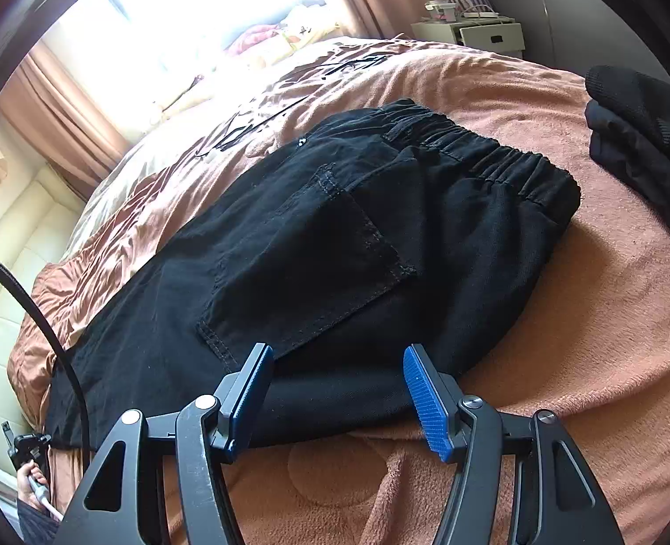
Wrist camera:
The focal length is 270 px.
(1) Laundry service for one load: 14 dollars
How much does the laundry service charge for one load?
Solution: 14 dollars
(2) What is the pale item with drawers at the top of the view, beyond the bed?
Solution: A small drawer cabinet
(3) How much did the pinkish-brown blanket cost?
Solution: I can't tell what the blanket cost just from looking at it.
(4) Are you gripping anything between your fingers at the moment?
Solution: No, my gripper is open and isn't holding anything.
(5) Depth to the black pants located at (323,256), please. Use cm.
Solution: I'd estimate 16.8 cm.
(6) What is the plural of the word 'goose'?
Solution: Geese
